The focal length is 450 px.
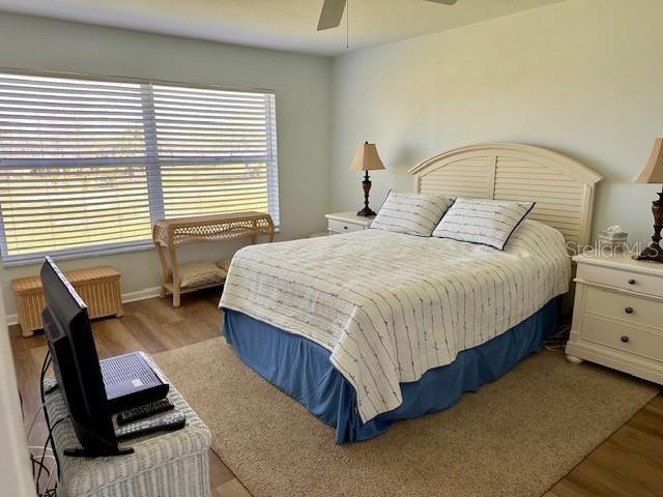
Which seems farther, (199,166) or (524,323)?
(199,166)

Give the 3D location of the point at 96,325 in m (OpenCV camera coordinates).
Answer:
(-1.87, 0.61, 3.62)

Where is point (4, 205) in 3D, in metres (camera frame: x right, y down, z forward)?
(-2.50, -0.33, 3.48)

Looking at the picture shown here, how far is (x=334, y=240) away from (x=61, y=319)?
2.23 meters

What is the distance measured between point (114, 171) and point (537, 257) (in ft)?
11.2

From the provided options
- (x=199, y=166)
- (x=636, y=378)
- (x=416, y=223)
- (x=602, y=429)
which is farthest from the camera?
(x=199, y=166)

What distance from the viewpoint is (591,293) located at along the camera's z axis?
2748 mm

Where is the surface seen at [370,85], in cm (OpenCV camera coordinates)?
(40, -168, 468)

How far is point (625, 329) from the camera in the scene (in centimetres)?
262

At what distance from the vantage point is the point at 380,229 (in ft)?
12.4

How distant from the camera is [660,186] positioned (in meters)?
2.84

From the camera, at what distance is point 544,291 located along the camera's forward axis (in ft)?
9.48

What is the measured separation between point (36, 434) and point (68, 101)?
2.60 meters

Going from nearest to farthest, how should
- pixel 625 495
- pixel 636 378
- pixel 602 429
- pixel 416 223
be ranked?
pixel 625 495 < pixel 602 429 < pixel 636 378 < pixel 416 223

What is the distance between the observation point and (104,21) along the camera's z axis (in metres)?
3.49

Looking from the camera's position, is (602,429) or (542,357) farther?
(542,357)

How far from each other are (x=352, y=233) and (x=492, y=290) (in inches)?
53.6

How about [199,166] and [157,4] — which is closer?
[157,4]

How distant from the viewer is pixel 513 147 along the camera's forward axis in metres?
3.48

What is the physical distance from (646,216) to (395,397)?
214cm

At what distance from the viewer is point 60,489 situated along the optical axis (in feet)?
4.49

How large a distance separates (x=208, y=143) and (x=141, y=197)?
2.74ft

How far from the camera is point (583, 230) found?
318 centimetres
